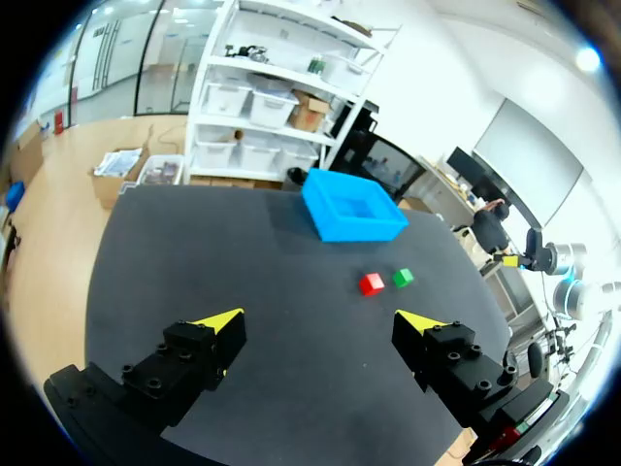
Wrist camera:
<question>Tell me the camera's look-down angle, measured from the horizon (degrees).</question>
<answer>~41 deg</answer>
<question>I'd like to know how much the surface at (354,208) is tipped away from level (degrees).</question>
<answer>~2 deg</answer>
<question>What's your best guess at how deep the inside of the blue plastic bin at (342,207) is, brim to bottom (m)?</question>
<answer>~0.069 metres</answer>
